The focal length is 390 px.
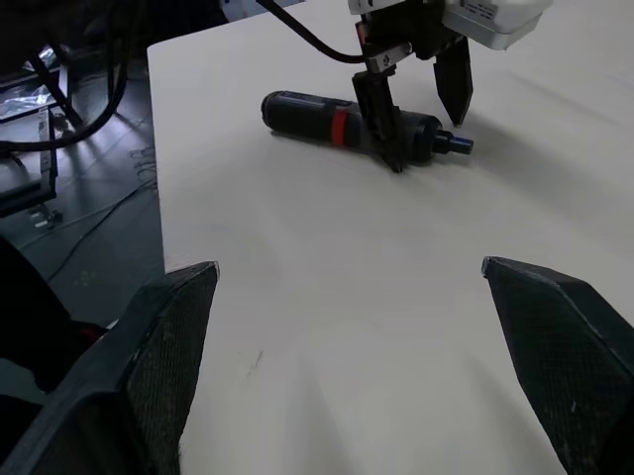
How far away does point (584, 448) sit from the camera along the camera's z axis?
0.065 m

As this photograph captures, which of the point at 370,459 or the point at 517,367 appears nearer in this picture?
the point at 517,367

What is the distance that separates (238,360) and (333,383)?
2.13 inches

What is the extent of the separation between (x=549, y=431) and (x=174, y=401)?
73 millimetres

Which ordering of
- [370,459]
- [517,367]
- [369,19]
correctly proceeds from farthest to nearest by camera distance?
[369,19], [370,459], [517,367]

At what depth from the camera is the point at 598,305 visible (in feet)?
0.224

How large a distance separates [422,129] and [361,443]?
208 mm

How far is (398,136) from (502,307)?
0.676 feet

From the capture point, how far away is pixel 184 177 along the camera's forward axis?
345 mm

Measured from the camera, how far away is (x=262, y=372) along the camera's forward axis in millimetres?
204

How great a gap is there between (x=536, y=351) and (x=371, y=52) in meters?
0.226

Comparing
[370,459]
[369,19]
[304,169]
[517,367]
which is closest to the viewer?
[517,367]

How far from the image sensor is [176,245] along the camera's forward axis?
0.286m

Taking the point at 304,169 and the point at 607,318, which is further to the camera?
the point at 304,169

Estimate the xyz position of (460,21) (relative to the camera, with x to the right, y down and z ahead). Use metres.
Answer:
(0.087, -0.128, 0.225)

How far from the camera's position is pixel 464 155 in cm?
30.4

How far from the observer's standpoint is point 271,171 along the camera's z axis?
33.4cm

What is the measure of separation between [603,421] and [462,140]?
9.79 inches

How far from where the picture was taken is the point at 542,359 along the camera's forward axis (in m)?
0.075

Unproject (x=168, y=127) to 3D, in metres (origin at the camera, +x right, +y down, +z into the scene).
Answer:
(-0.153, -0.120, 0.413)

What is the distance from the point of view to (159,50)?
581mm

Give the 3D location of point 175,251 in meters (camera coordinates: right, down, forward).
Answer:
(-0.099, 0.010, 0.282)
